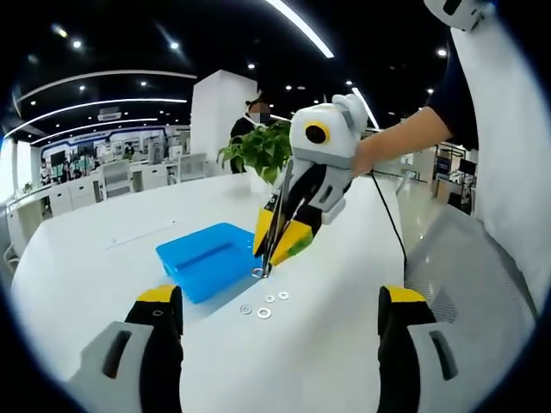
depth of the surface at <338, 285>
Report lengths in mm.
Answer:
278 mm.
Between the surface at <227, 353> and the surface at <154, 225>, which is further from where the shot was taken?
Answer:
The surface at <154, 225>.
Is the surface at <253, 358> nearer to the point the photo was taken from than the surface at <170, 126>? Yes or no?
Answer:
Yes.
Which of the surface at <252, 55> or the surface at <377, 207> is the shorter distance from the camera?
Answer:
The surface at <377, 207>.
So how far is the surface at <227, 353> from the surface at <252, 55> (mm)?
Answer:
3917 mm.
